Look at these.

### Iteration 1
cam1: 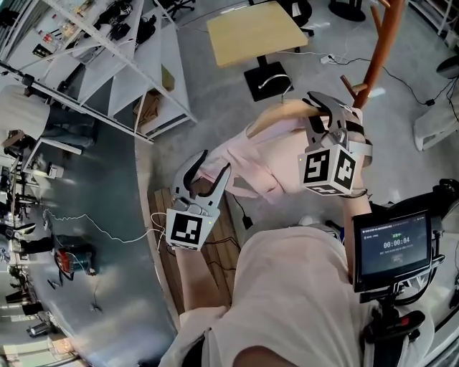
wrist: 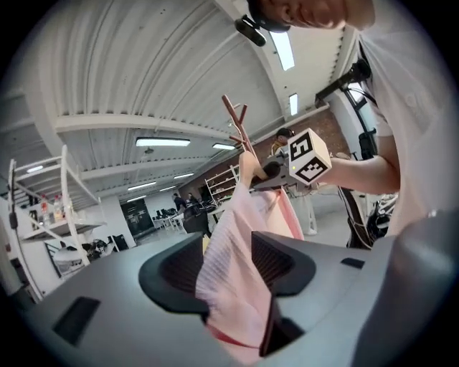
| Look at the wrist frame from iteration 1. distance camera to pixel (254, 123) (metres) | 3.56 |

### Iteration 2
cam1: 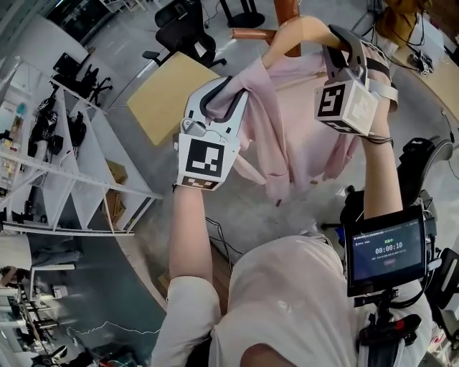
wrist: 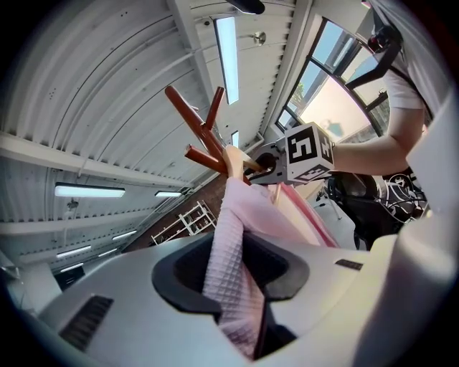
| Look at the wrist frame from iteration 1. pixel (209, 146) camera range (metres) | 4.08 |
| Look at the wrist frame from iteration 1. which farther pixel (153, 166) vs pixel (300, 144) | pixel (153, 166) |
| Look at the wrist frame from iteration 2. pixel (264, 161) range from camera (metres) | 0.27 |
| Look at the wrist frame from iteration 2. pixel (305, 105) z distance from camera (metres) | 2.27 |
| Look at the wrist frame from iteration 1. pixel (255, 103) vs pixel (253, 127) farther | pixel (253, 127) |
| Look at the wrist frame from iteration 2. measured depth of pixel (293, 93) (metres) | 2.24 |
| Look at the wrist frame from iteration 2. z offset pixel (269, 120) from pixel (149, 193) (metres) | 0.67 |
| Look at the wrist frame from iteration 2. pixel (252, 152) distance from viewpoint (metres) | 4.64 |
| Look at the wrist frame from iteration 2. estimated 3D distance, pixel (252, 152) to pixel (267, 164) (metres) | 4.64 |
